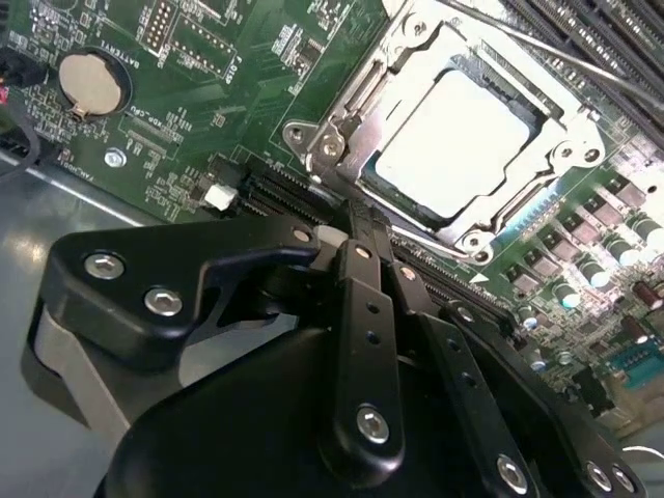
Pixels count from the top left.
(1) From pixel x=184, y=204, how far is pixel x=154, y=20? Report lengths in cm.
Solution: 6.6 cm
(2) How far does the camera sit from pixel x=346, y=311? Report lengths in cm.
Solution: 8.6 cm
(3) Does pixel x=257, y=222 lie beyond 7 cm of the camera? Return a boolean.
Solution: true
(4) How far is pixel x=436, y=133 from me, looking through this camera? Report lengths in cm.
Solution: 14.0 cm
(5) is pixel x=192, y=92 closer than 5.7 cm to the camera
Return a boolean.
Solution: false
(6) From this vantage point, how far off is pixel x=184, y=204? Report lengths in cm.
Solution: 16.6 cm
